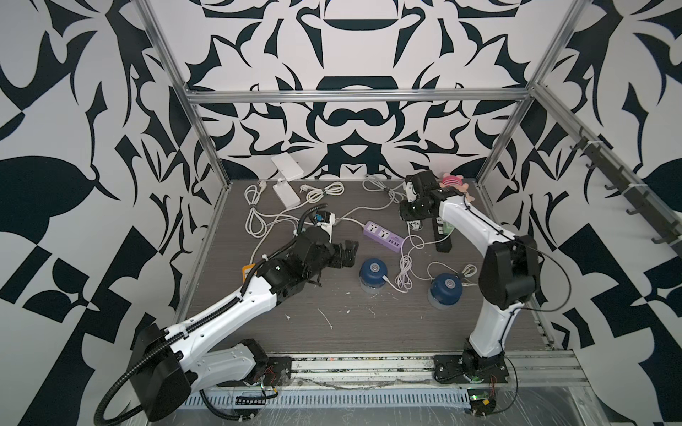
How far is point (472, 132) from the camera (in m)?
1.077
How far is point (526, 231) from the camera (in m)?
0.966
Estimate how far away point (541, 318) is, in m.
0.893
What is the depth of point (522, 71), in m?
0.897
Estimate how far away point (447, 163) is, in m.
1.198
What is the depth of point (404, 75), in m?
0.905
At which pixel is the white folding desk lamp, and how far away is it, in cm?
(289, 170), 91.3 cm
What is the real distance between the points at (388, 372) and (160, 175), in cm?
89.5
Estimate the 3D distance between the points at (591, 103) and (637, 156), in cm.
19.5
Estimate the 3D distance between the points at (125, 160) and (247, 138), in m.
0.457
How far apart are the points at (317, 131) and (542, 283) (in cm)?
97.3
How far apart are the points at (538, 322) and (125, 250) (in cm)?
121.8
